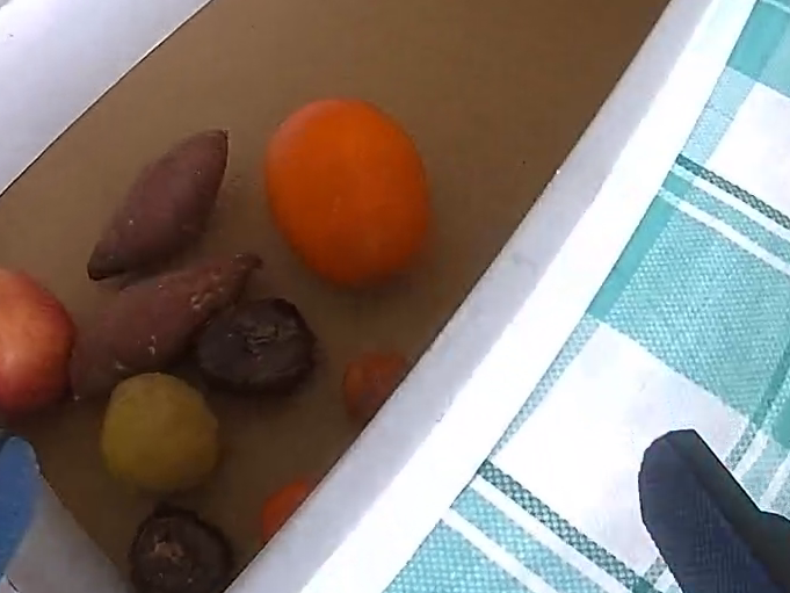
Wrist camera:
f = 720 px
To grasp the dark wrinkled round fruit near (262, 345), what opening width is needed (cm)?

approximately 4.7cm

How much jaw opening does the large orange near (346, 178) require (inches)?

approximately 2.5in

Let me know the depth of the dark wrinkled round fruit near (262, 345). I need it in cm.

approximately 27.4cm

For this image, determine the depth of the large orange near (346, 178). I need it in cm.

approximately 27.3cm

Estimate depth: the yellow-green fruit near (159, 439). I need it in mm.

approximately 248mm

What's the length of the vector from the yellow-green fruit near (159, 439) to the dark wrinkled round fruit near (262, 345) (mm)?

approximately 55mm

